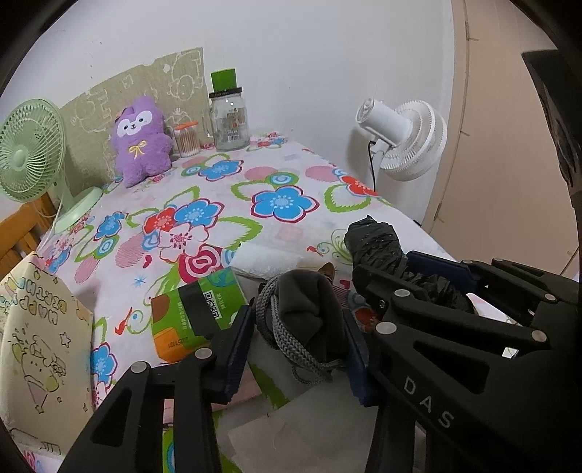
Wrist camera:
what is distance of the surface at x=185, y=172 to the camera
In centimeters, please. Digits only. 37.9
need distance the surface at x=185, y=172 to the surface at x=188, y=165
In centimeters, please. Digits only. 3.8
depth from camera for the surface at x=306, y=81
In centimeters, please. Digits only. 51.0
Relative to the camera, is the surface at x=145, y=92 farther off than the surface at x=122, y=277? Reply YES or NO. YES
